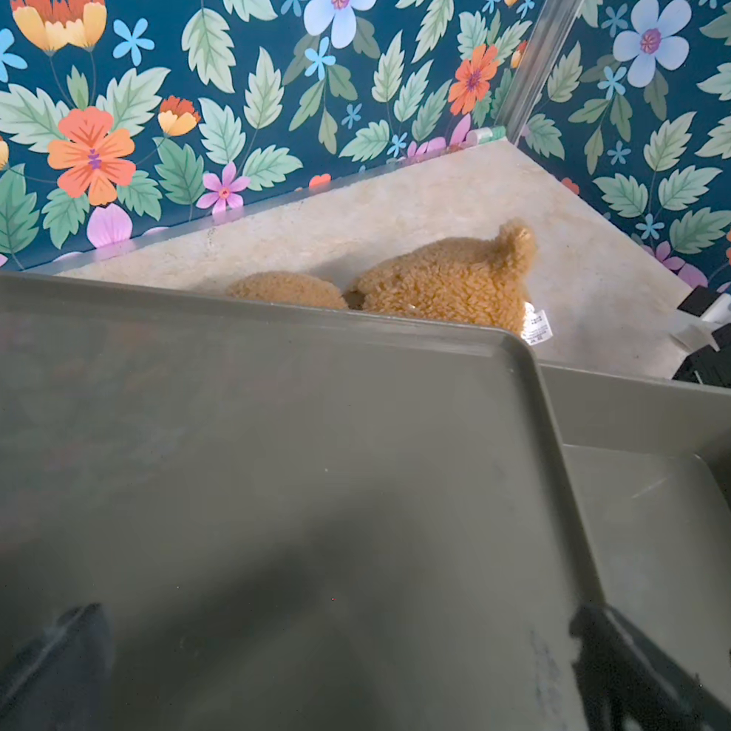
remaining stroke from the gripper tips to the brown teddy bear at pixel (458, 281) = 251 millimetres
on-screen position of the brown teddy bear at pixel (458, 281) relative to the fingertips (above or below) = above
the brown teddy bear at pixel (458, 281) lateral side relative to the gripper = right
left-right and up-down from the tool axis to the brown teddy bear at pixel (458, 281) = 72 millimetres to the right; 22 millimetres down
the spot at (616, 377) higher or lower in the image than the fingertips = higher
